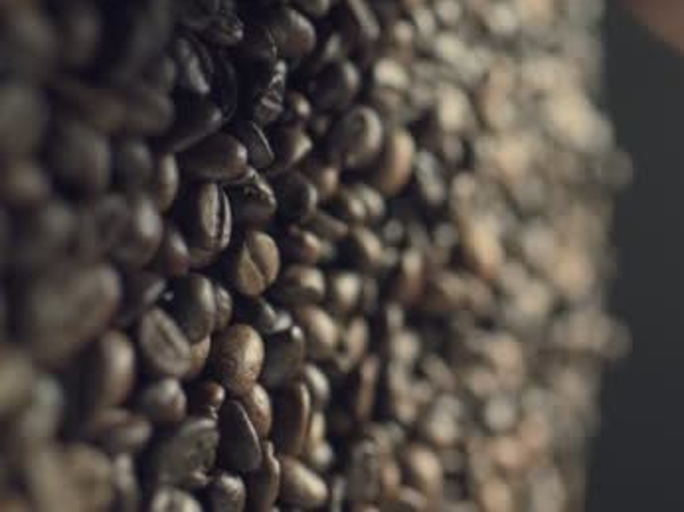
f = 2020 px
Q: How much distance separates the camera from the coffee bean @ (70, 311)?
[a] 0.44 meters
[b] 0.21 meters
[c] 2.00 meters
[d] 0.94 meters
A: [b] 0.21 meters
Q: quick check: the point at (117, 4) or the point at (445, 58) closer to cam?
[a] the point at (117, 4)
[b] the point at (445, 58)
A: [a] the point at (117, 4)
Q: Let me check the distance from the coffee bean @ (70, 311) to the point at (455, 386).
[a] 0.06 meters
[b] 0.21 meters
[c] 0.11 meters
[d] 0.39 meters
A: [c] 0.11 meters
